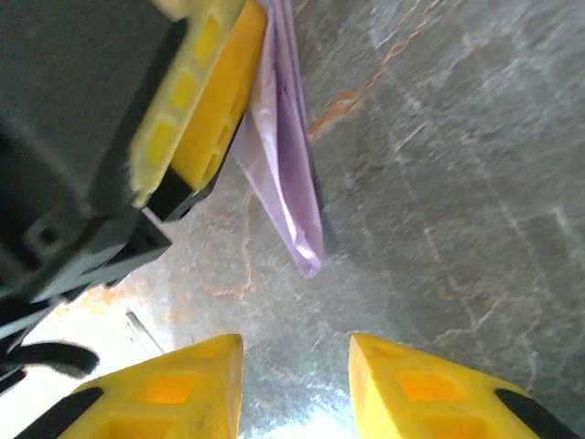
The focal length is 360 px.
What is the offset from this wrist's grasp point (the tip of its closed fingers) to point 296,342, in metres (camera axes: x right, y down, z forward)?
(0.000, 0.016, 0.051)

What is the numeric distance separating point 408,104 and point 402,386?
6.0 cm

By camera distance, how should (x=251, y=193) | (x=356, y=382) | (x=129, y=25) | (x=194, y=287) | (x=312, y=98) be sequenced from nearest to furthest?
1. (x=129, y=25)
2. (x=356, y=382)
3. (x=312, y=98)
4. (x=251, y=193)
5. (x=194, y=287)

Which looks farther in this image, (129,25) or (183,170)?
(183,170)

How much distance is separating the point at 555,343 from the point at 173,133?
86 mm

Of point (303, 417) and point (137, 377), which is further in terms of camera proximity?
point (303, 417)

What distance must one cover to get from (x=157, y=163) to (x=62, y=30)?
28 mm

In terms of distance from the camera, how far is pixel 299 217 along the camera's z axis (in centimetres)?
12.2

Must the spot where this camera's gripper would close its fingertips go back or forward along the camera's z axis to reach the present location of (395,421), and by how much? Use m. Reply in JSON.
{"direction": "back", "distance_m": 0.038}

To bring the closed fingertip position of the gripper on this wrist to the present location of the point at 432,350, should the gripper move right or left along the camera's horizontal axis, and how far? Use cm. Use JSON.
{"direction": "right", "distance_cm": 3.4}

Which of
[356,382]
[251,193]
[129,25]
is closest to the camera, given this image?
[129,25]

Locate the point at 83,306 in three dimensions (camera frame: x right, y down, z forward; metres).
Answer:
(-0.346, 0.147, 0.577)

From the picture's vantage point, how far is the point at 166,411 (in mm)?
59

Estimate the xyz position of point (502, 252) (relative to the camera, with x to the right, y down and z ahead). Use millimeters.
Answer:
(41, 7, 70)

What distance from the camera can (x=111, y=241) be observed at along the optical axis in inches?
2.97

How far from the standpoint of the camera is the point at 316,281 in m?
0.124

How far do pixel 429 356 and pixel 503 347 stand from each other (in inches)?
0.59

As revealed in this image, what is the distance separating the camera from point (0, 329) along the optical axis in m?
0.071

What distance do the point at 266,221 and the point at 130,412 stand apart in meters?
0.092

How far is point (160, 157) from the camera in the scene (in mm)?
78

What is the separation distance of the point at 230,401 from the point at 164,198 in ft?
0.222

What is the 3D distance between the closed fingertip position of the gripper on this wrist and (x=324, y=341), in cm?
3.7

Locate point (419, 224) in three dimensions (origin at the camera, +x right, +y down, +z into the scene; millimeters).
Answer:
(29, 2, 84)

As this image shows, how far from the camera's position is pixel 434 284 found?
0.084 metres

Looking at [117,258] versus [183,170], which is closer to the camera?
[117,258]

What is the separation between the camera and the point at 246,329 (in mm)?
185

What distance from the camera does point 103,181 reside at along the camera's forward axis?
0.206ft
